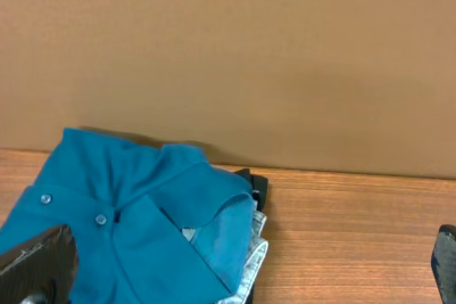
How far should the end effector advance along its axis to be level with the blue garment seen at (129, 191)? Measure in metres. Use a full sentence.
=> To be level with the blue garment seen at (129, 191), the gripper must still advance 0.277 m.
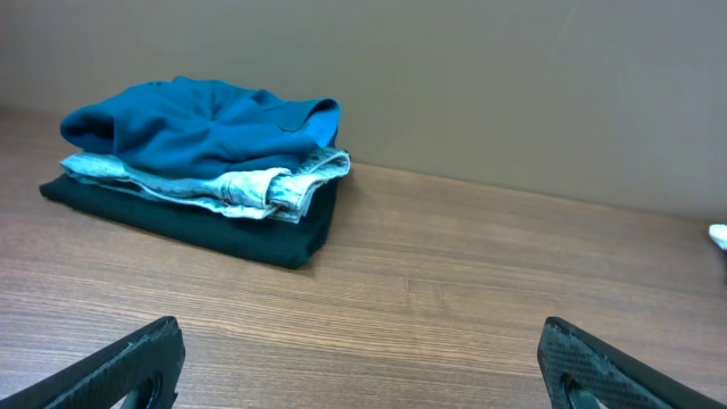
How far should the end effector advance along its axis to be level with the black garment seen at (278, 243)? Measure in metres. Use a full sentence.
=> To be level with the black garment seen at (278, 243), the gripper must still advance 0.244 m.
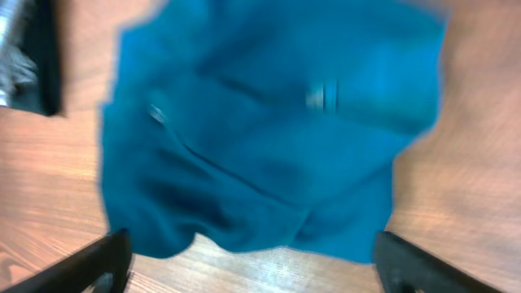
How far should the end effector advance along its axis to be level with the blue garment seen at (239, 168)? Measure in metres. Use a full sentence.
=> To be level with the blue garment seen at (239, 168), the gripper must still advance 0.133 m.
